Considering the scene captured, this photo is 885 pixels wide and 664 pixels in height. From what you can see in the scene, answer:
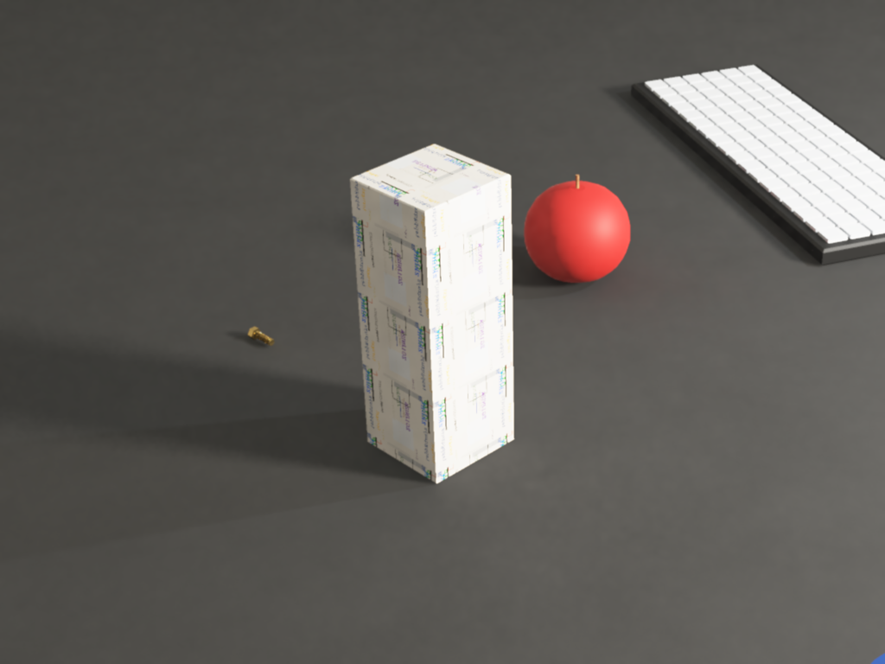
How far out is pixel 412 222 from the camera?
0.909 meters

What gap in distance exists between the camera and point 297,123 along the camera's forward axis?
148.2 cm

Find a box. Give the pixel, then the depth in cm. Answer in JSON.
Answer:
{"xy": [435, 308], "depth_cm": 93.2}

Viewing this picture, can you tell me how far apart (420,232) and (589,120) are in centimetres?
59.2

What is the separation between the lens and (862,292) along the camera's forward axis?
1.179 meters

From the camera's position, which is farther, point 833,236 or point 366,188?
point 833,236

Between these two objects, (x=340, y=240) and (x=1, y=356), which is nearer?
(x=1, y=356)

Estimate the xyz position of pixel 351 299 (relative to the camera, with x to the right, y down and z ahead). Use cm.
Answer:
(-6.7, -2.4, 119.4)

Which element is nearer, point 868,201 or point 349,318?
point 349,318

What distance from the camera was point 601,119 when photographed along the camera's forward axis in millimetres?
1466

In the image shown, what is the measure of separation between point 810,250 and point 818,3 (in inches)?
22.68

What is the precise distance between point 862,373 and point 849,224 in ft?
0.632

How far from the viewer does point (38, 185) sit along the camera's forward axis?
138.4cm

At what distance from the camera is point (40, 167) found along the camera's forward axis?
1416 millimetres

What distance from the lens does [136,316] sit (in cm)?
118.4

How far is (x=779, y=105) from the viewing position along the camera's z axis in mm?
1442

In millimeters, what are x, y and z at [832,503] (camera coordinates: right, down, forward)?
(232, 102, 962)
